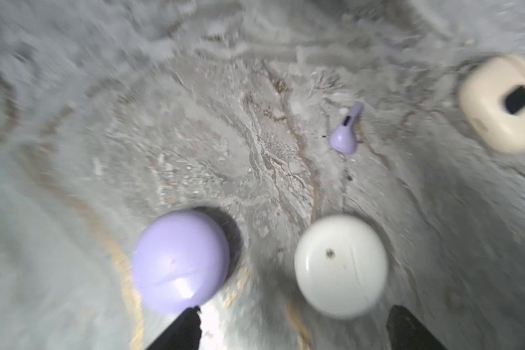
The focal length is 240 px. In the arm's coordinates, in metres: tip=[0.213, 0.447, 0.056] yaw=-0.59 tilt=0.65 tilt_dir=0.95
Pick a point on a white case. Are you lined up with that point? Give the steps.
White case: at (342, 265)
Going straight down, the gripper lands at: (289, 291)
Offset right in the image ≈ 0.028 m
Offset up in the image ≈ 0.014 m
Image right, in the arm's axes = (cos(yaw), sin(yaw)) = (cos(-0.59), sin(-0.59)) = (0.831, -0.556)
Image up, in the arm's axes = (-sin(yaw), cos(yaw)) = (0.556, 0.831)
Move = offset right * image right + offset up * image up = 0.028 * (0.831, -0.556) + 0.014 * (0.556, 0.831) = (0.031, -0.004) m
Goal = tip + move = (0.213, 0.447) + (0.031, -0.004) = (0.244, 0.443) m
Length of the move = sqrt(0.031^2 + (-0.004)^2) = 0.031 m
Lined up (within 0.02 m)? 0.031 >= 0.02, so no
